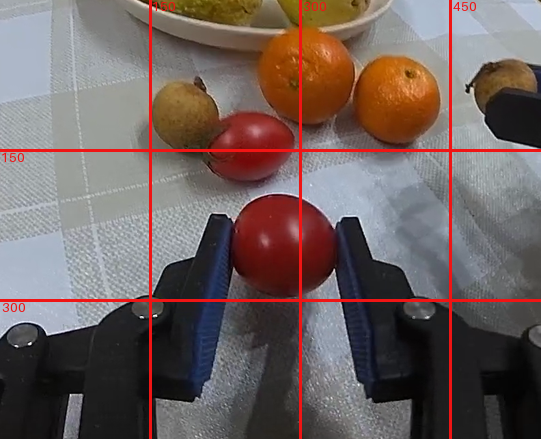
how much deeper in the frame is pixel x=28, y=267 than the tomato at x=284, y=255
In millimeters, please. approx. 47 millimeters
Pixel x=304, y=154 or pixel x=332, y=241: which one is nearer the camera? pixel x=332, y=241
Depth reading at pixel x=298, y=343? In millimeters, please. approx. 164 millimeters
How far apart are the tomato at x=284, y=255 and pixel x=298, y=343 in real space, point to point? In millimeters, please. approx. 66 millimeters
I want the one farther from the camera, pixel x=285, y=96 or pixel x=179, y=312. pixel x=285, y=96
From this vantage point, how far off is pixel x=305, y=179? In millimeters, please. approx. 205 millimeters
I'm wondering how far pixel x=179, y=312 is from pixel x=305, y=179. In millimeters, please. approx. 132 millimeters
